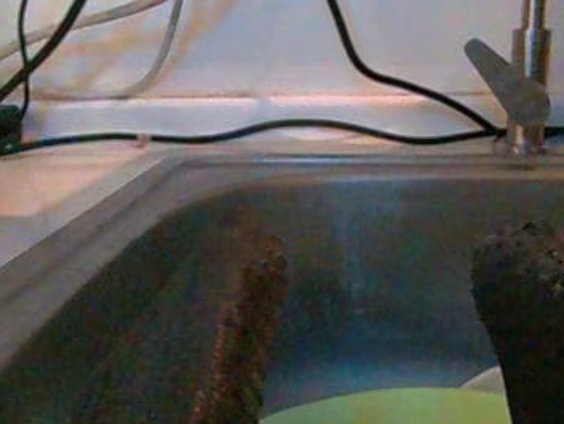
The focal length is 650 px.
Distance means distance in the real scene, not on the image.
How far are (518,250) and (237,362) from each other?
0.04 m

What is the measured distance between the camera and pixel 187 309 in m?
0.07

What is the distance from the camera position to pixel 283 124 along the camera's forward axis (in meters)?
0.53

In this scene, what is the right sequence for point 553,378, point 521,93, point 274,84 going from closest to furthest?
point 553,378 < point 521,93 < point 274,84

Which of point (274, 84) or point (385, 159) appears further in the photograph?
point (274, 84)

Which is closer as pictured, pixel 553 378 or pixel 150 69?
pixel 553 378

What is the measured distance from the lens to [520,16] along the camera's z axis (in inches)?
19.14

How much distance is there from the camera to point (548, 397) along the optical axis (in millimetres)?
76

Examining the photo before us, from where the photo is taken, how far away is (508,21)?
1.605ft

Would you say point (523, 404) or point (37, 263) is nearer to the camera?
point (523, 404)

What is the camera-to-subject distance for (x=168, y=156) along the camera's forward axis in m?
0.50

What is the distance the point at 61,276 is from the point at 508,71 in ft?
1.01

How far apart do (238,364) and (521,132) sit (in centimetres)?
42.4

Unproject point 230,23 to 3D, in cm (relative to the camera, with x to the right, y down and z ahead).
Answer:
(-4.1, -15.3, 52.4)

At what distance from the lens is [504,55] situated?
49.9 centimetres

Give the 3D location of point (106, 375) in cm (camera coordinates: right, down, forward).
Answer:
(-1.8, 1.7, 6.8)

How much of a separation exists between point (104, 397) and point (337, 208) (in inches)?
15.24

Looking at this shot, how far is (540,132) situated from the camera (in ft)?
1.46

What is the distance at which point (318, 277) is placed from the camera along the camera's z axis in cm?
45.3

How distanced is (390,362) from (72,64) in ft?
1.16

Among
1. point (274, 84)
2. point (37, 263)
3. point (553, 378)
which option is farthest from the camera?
point (274, 84)

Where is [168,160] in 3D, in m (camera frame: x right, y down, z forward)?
(-0.082, -0.038, 0.482)

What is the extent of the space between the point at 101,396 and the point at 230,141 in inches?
18.77
